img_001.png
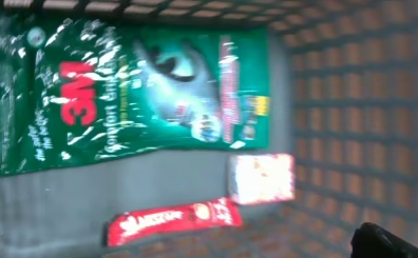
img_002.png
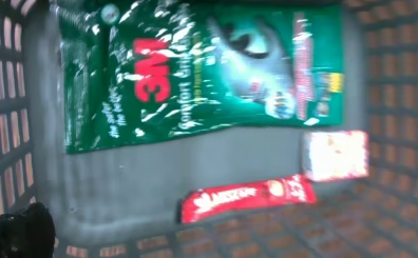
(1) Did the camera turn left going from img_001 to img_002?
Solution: yes
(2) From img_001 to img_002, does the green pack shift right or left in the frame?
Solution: right
